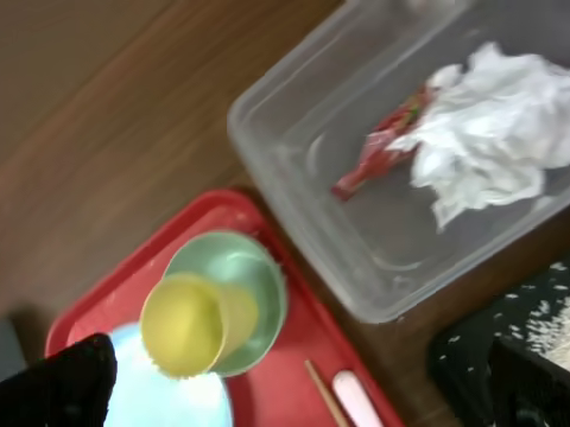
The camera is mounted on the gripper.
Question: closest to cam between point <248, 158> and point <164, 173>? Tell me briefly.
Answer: Going with point <248, 158>.

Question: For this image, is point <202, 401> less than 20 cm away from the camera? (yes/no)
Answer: no

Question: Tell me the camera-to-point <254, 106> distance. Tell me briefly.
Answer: Depth: 28.3 cm.

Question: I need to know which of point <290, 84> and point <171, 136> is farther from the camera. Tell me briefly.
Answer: Point <171, 136> is more distant.

